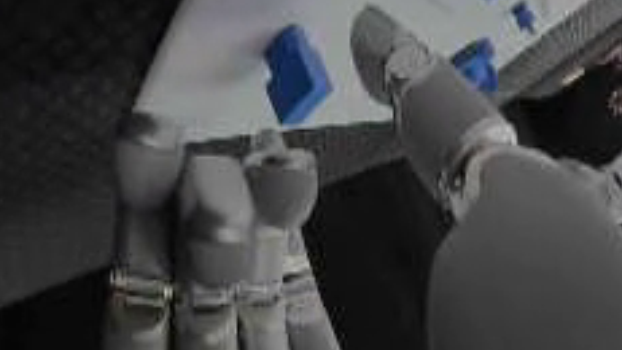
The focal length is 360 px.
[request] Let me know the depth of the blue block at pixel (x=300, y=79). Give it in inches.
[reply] 4.7 in
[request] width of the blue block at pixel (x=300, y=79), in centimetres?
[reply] 2.0 cm
